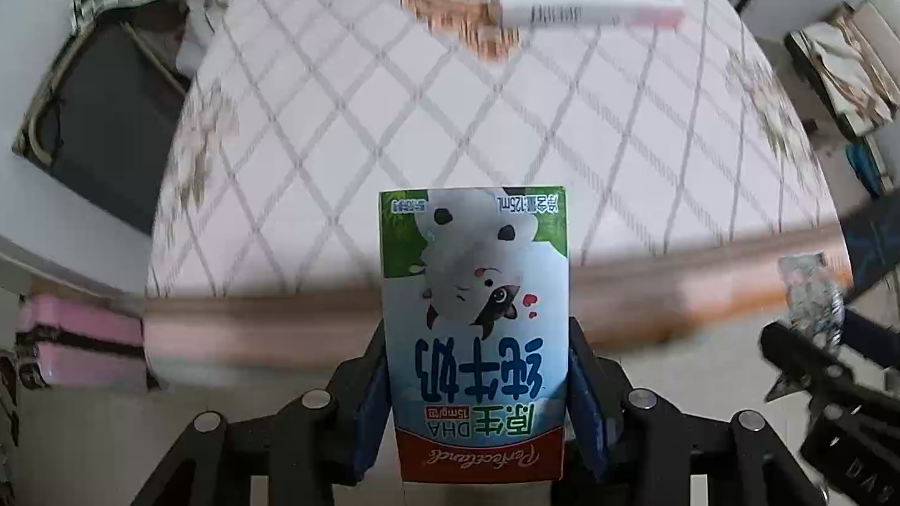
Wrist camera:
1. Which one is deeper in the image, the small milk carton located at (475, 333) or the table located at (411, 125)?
The table.
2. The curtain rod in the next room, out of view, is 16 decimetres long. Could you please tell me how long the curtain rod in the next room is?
16 decimetres
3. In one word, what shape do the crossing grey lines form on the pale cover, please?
Diamonds
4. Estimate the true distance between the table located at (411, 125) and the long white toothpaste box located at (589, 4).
21.1 cm.
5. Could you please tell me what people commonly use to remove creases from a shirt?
A clothes iron
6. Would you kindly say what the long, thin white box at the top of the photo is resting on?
The patterned table cover
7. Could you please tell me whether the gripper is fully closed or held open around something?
Held open around something
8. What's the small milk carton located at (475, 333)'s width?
4.6 cm.
